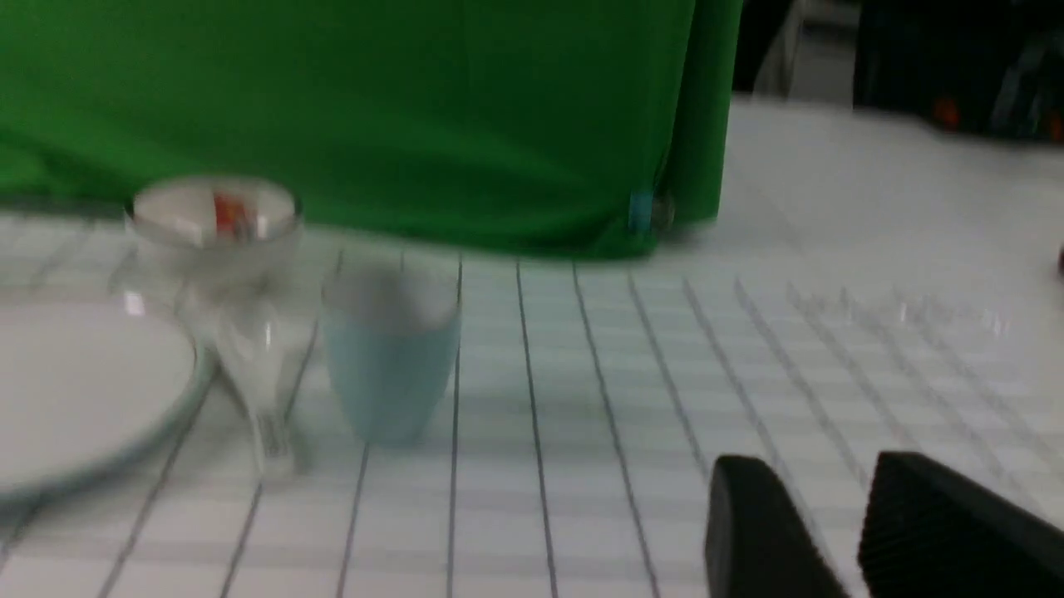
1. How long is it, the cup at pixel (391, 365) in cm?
10.1 centimeters.
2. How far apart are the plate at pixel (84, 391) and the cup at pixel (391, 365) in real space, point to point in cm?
I get 17.8 centimeters.
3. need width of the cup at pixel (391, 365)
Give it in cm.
It's about 6.7 centimeters across.
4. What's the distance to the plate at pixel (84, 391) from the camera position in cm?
41.3 centimeters from the camera.
